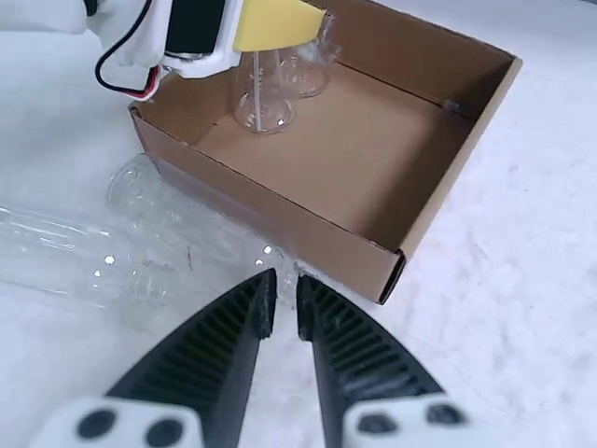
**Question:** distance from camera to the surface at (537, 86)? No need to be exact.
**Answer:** approx. 314 mm

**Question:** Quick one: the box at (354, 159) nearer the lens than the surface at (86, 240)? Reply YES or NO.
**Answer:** NO

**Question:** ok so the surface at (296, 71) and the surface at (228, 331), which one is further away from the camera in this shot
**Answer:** the surface at (296, 71)

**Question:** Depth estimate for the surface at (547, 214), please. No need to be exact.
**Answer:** approx. 252 mm

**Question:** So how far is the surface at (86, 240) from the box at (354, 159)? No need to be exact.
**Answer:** approx. 163 mm

